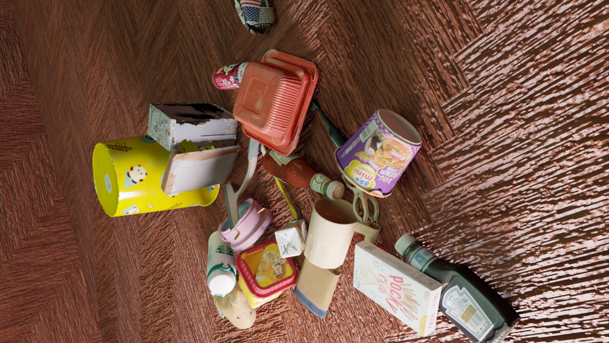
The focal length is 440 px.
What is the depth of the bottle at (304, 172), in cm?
83.7
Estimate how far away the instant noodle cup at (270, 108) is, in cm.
84.6
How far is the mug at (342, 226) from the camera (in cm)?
78.6
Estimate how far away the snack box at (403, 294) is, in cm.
68.9
